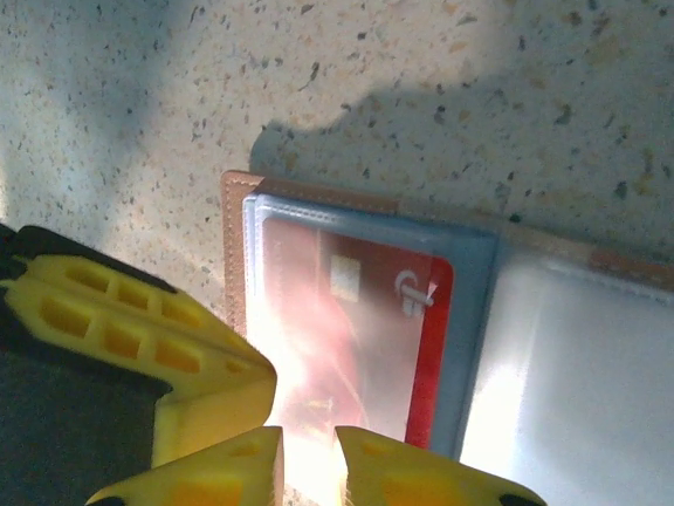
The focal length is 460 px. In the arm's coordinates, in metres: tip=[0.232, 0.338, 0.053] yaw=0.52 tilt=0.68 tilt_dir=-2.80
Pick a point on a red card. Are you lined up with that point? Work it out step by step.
Red card: pixel (363, 308)
Going straight down, the gripper lands at: (379, 386)
Error right in the picture ≈ -0.005 m
Error up in the picture ≈ 0.020 m
Picture right, in the arm's axes = (cos(yaw), sin(yaw)) = (cos(0.52), sin(0.52)) = (0.868, 0.497)
Picture up, in the arm's axes = (-sin(yaw), cos(yaw)) = (-0.497, 0.868)
Move = error right × picture right + error up × picture up = -0.005 × (0.868, 0.497) + 0.020 × (-0.497, 0.868) = (-0.014, 0.015) m
Target = tip + move = (0.232, 0.338) + (-0.014, 0.015) = (0.218, 0.353) m
Distance to move = √((-0.014)² + 0.015²) = 0.021 m
Lined up (within 0.02 m)? 0.021 ≥ 0.02, so no
